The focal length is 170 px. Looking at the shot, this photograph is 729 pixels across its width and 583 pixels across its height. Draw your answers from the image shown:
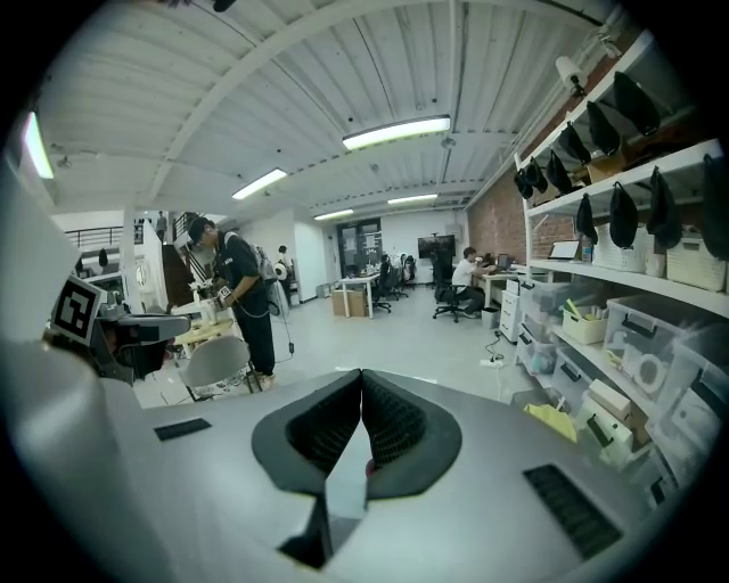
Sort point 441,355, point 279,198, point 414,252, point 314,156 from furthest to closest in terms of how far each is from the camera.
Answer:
point 414,252
point 279,198
point 314,156
point 441,355

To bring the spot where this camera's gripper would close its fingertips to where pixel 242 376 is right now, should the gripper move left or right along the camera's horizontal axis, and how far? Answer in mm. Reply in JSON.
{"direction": "left", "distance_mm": 819}

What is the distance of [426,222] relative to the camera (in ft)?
16.066

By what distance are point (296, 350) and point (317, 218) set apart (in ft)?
12.543

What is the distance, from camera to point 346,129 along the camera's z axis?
5.855 feet

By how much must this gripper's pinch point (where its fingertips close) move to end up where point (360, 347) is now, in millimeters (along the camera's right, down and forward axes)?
(-42, 708, 2020)

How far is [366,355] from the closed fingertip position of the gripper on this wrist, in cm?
196.7

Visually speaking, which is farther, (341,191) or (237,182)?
(341,191)

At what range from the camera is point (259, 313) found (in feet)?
4.300

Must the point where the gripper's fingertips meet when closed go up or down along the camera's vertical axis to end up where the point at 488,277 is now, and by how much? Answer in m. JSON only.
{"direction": "up", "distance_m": 0.214}

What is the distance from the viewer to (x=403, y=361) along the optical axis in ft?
5.699

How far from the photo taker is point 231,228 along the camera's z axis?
4.818 meters

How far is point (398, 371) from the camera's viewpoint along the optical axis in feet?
5.180

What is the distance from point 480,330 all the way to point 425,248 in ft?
11.332

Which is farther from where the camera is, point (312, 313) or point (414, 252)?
point (414, 252)

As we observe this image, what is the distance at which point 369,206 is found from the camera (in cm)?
485.2

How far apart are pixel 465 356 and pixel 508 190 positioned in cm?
281.0

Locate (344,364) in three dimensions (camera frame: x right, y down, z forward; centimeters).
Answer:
(-21.6, 84.1, 178.6)

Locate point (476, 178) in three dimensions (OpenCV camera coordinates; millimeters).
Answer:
(2624, -2574, 3205)

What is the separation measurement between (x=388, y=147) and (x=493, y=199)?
238.5 centimetres

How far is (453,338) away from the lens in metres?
2.058

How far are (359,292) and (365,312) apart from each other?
41.4 cm

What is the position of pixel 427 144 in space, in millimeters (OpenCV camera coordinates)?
(962, -2191, 2080)

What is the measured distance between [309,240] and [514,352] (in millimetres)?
5300

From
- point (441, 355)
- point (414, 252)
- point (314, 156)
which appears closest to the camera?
point (441, 355)

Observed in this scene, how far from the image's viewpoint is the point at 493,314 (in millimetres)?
2085

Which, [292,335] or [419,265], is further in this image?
[419,265]
